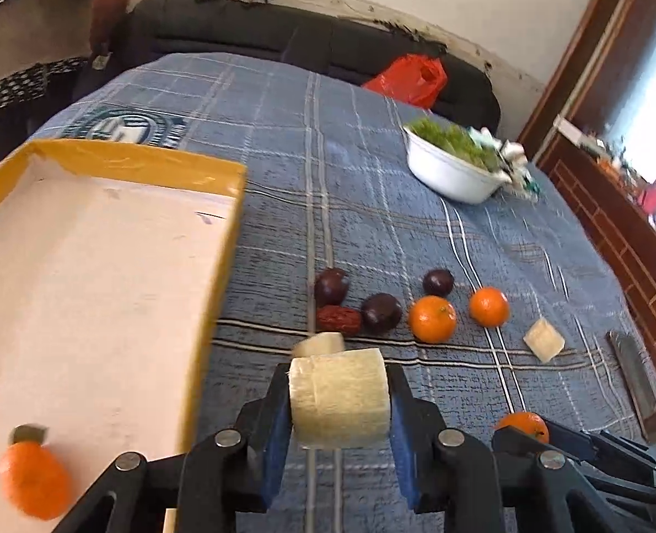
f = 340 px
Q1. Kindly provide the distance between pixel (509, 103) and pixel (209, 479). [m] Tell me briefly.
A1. A straight line from pixel (509, 103) to pixel (209, 479) would be 2.055 m long.

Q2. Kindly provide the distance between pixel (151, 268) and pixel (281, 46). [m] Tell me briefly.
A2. A straight line from pixel (151, 268) to pixel (281, 46) would be 1.386 m long.

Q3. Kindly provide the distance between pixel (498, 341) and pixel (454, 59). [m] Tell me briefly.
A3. A straight line from pixel (498, 341) to pixel (454, 59) would be 1.577 m long.

